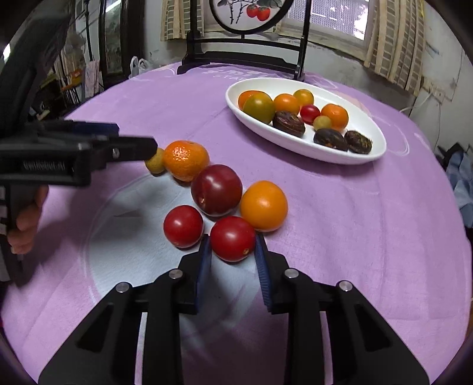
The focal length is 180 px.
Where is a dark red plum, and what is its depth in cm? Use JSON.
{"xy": [216, 189], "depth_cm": 12.3}
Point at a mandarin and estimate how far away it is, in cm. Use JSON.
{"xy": [186, 160], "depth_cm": 14.6}
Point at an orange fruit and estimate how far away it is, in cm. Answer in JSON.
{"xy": [263, 205], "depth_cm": 12.0}
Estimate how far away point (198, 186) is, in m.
0.13
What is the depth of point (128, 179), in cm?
16.7
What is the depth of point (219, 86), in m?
0.33
